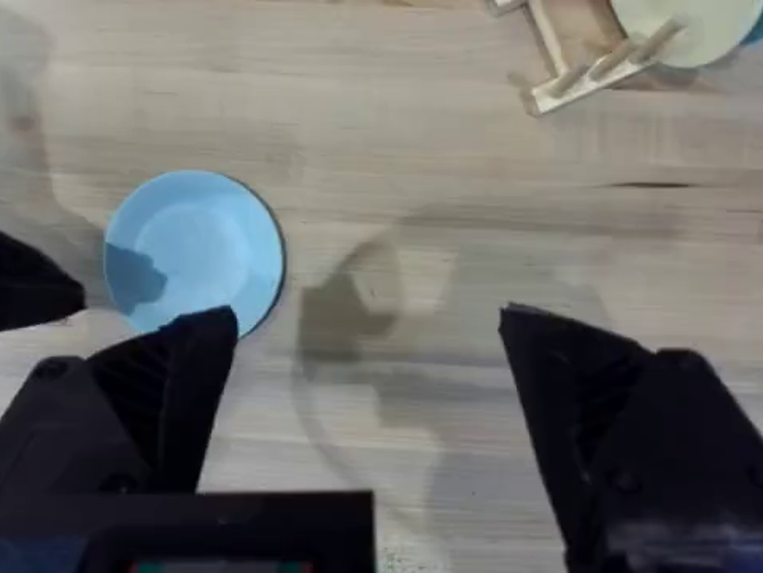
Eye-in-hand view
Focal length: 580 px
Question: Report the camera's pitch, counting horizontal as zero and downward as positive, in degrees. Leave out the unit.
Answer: 86

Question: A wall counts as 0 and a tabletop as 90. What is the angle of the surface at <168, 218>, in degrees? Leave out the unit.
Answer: 87

